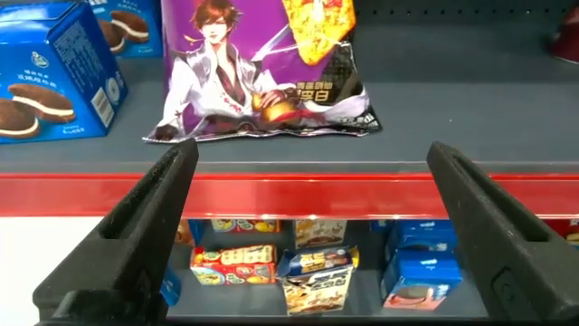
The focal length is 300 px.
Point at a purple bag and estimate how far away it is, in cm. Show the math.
Position in the image: (248, 91)
Endpoints: (166, 71), (355, 71)
Size in the image = 355 - 166 = 189 px
True size ~ 14.1 cm
Depth = focal length * true size / size in the image = 300 * 14.1 / 189 = 22.4 cm
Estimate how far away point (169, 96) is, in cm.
22.4
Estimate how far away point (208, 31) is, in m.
0.212
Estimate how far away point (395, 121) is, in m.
0.274
